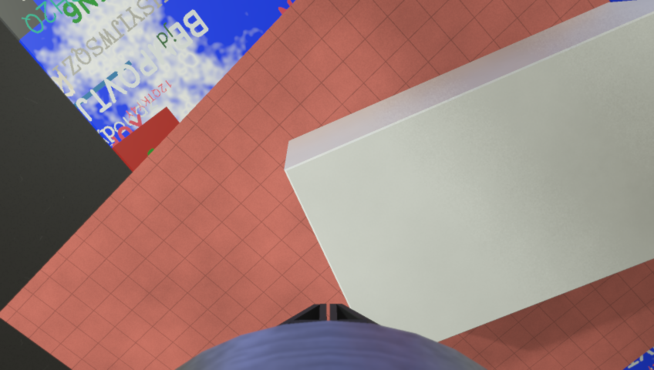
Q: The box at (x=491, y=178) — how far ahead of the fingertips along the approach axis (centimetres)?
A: Around 11.1 centimetres.
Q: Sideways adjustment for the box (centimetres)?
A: Right 7.7 centimetres.
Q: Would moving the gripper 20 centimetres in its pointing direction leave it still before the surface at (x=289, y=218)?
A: No.
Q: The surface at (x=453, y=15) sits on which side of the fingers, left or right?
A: Right.
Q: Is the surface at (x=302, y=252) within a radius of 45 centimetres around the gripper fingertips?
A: Yes.
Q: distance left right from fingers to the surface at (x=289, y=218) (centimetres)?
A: Left 2.2 centimetres.
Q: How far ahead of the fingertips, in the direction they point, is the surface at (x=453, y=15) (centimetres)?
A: Around 17.4 centimetres.
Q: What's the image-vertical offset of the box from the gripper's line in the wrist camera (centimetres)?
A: Up 0.5 centimetres.
